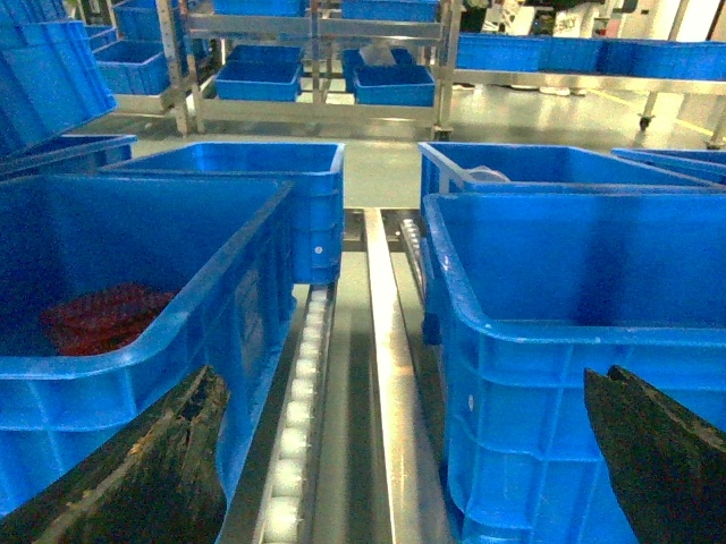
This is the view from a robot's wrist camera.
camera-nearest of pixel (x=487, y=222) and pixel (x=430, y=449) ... Pixel (x=430, y=449).
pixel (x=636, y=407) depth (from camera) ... 9cm.
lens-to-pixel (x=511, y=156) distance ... 98cm.
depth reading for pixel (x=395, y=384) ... 46cm.
